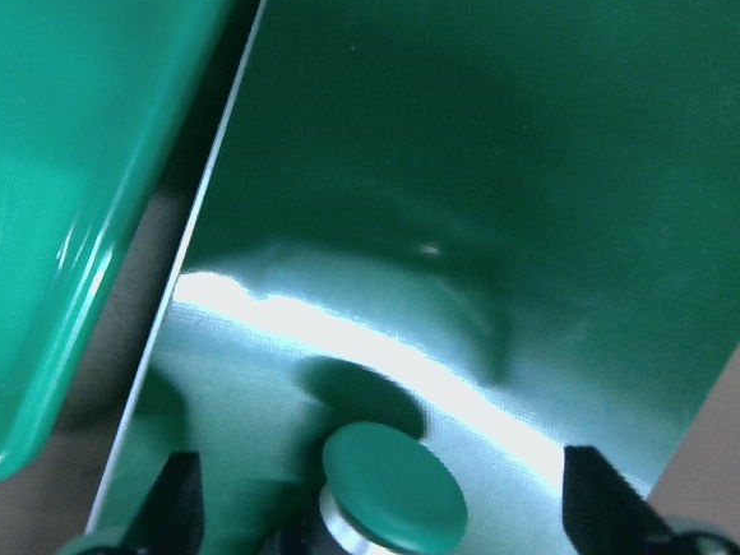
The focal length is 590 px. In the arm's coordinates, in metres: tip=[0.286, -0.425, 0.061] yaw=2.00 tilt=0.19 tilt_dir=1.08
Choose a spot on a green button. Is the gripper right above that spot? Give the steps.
Green button: at (387, 481)
Where the gripper would land: (378, 462)
Error right in the image ≈ 0.000 m
Error up in the image ≈ 0.004 m
Image right, in the arm's axes = (cos(yaw), sin(yaw)) = (cos(2.00), sin(2.00)) = (-0.416, 0.909)
Image up, in the arm's axes = (-sin(yaw), cos(yaw)) = (-0.909, -0.416)
Move = error right × image right + error up × image up = 0.000 × (-0.416, 0.909) + 0.004 × (-0.909, -0.416) = (-0.004, -0.002) m
New position = tip + move = (0.286, -0.425) + (-0.004, -0.002) = (0.282, -0.427) m
Length of the move = √((-0.004)² + (-0.002)²) = 0.004 m
Lined up (within 0.02 m)? 0.004 < 0.02, so yes
